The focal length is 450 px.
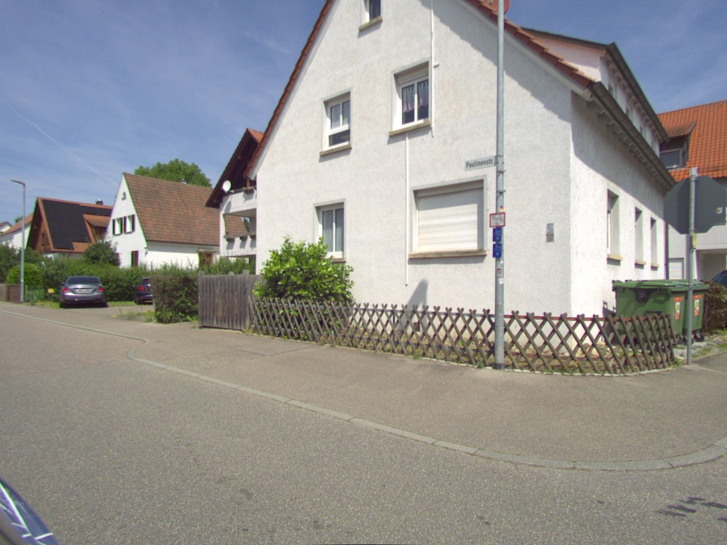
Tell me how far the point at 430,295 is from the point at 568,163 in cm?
357

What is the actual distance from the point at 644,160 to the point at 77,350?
1399 cm

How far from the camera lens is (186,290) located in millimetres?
13409

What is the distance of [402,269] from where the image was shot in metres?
9.99

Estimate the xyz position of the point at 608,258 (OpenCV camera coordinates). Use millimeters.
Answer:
(5103, -290, 9427)

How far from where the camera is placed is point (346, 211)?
11.1 m

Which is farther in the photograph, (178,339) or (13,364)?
(178,339)

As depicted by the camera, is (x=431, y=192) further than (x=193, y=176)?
No

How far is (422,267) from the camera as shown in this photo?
9633 millimetres

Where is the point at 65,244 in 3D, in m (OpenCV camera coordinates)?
(-29.78, -2.74, 45.50)

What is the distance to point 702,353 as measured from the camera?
8416 millimetres

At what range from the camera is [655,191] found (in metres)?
14.2

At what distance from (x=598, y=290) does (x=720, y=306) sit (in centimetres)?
428

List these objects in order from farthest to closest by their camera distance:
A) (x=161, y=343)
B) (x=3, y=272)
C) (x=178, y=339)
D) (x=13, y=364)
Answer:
1. (x=3, y=272)
2. (x=178, y=339)
3. (x=161, y=343)
4. (x=13, y=364)

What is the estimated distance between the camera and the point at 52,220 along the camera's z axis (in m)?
46.5

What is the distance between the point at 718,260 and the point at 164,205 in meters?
37.9

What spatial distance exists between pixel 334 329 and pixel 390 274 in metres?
2.13

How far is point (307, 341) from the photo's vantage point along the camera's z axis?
31.0 ft

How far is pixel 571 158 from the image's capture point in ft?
25.6

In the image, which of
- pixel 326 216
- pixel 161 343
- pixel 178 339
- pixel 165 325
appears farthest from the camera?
pixel 165 325

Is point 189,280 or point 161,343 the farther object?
point 189,280

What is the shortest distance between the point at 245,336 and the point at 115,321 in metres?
7.34

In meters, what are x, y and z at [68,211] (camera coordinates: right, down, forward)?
(-31.67, -6.31, 48.92)
